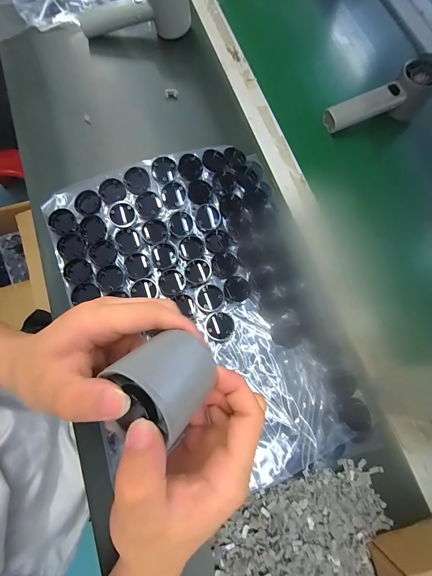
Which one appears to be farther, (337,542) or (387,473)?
(387,473)

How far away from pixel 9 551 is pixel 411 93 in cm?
75.8

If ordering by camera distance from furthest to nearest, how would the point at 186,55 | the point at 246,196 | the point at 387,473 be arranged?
the point at 186,55
the point at 246,196
the point at 387,473

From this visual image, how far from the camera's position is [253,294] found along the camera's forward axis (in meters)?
0.30

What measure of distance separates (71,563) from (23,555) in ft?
0.47

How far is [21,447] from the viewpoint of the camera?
31.3cm

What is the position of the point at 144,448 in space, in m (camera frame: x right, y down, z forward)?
(-0.036, 0.081, 0.134)

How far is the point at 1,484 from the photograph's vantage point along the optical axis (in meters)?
0.26

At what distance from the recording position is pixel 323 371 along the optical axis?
286 mm

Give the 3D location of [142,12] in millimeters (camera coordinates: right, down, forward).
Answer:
(-105, -389, 402)

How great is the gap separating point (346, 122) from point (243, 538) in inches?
20.01

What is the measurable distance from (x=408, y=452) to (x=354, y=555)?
0.345 ft

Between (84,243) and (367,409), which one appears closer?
(367,409)

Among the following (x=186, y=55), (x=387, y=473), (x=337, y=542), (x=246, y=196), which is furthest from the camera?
(x=186, y=55)

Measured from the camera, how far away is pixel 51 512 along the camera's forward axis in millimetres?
324

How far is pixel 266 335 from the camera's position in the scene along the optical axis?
0.961ft

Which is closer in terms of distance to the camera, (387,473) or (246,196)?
(387,473)

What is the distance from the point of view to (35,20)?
41.5 cm

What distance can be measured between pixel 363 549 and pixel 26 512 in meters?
0.35

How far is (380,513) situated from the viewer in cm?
25.4

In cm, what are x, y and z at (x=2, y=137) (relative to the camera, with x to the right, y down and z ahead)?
(-52.8, -36.9, 68.0)

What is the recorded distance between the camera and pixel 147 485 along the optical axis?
0.403 feet

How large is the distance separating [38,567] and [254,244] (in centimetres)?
49.5
